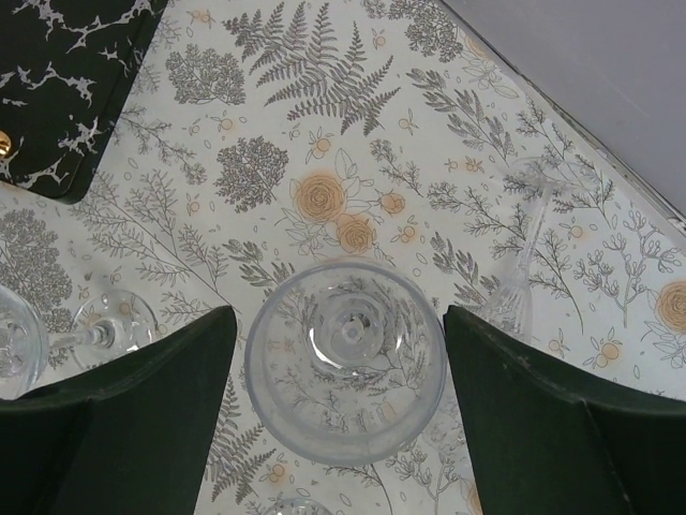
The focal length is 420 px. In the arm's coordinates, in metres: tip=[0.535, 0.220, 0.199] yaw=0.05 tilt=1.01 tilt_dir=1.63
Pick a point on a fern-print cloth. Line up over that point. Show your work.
Fern-print cloth: pixel (292, 134)
Where the gripper would land: (347, 319)
Error right in the image ≈ -0.045 m
Error up in the image ≈ 0.147 m
Image right, in the arm's axes = (cos(yaw), sin(yaw)) = (cos(0.05), sin(0.05)) = (0.999, 0.050)
Image up, in the arm's axes = (-sin(yaw), cos(yaw)) = (-0.050, 0.999)
Move = error right × image right + error up × image up = -0.045 × (0.999, 0.050) + 0.147 × (-0.050, 0.999) = (-0.052, 0.145) m
Target = tip + move = (0.535, 0.220) + (-0.052, 0.145) = (0.483, 0.365) m
Length of the move = √((-0.052)² + 0.145²) = 0.154 m
Lined up already (within 0.02 m)? 0.154 ≥ 0.02, so no
